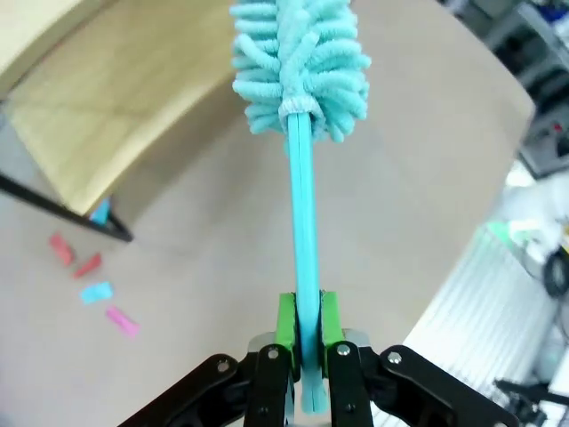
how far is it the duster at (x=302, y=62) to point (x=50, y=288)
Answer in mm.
460
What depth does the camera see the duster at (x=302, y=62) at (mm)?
119
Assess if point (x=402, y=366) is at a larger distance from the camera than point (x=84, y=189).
no
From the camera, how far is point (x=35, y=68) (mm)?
258
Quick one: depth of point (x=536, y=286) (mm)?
663
